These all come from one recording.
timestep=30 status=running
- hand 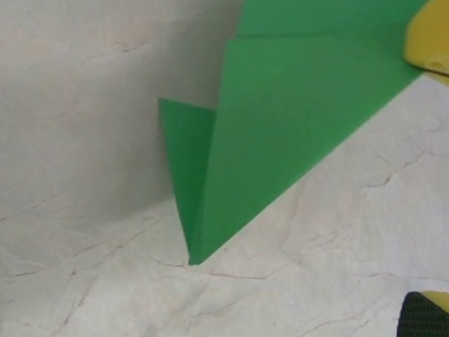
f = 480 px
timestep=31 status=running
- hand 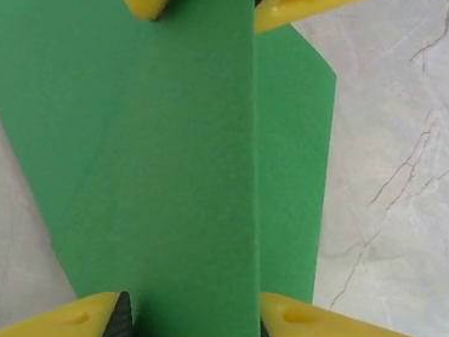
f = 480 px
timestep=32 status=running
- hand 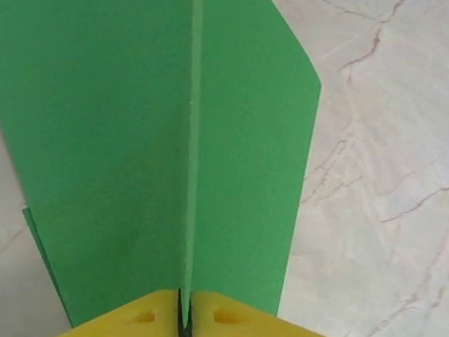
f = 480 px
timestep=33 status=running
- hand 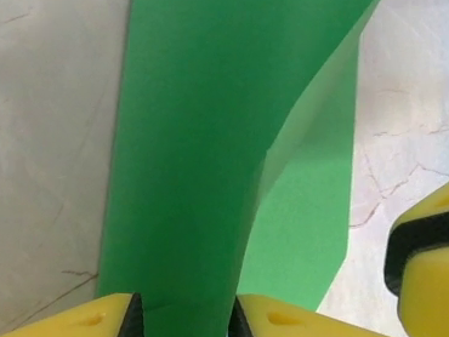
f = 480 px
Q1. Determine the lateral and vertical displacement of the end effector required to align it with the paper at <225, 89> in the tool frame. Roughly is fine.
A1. right 1 cm, then up 3 cm

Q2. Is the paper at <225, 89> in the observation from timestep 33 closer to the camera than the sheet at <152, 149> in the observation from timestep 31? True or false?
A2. false

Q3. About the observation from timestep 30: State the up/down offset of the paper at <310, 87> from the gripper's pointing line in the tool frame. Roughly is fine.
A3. up 1 cm

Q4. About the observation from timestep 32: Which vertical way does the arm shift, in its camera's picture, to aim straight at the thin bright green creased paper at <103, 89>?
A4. up

